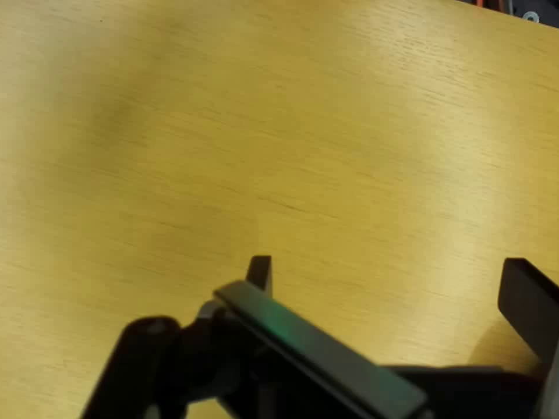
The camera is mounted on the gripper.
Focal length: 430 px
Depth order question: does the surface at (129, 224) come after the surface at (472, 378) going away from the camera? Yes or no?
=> Yes
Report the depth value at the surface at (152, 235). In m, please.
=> 0.38
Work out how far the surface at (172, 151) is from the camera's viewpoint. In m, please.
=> 0.37
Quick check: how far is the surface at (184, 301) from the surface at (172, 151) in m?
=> 0.13
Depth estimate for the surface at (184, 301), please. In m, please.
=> 0.38
